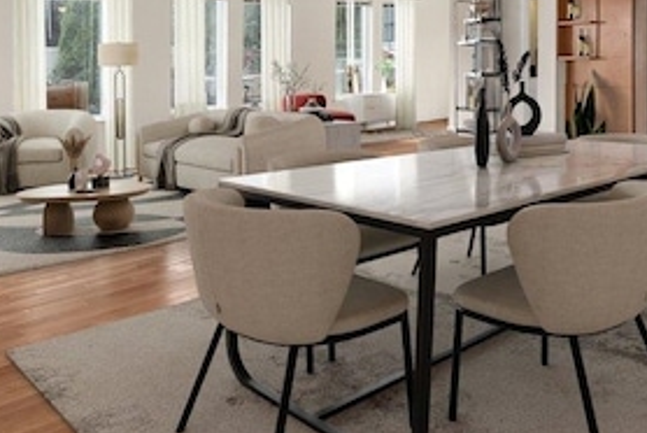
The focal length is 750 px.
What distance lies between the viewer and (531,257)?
2102 millimetres

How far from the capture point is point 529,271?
2.12 m

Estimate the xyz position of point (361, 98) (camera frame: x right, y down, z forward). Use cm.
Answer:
(61, -180, 1142)

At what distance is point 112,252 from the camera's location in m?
5.28

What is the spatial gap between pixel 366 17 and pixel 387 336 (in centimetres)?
896

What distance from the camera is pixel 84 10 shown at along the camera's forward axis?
9.12 meters

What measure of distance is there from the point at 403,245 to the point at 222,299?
984 mm

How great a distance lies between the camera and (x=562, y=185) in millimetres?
2640

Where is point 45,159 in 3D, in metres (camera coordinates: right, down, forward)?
(-2.52, -0.56, 7.63)

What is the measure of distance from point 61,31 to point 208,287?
752 centimetres

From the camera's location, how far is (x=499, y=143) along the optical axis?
10.4ft

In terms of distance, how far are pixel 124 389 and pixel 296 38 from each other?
8.28m

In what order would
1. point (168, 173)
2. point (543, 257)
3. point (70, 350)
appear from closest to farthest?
point (543, 257) < point (70, 350) < point (168, 173)

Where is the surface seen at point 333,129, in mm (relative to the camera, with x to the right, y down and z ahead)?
(149, -1005, 8641)

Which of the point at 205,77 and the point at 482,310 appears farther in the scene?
the point at 205,77

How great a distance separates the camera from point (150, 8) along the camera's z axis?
30.5ft

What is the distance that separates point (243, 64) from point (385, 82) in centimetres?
258

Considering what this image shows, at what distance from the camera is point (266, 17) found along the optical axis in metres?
10.3

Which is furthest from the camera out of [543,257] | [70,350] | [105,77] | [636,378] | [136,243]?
[105,77]

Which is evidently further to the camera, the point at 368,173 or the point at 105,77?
the point at 105,77

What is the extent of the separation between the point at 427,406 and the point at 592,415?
477 millimetres

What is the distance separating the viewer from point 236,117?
8.02 meters

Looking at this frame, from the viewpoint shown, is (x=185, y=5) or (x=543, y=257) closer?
(x=543, y=257)
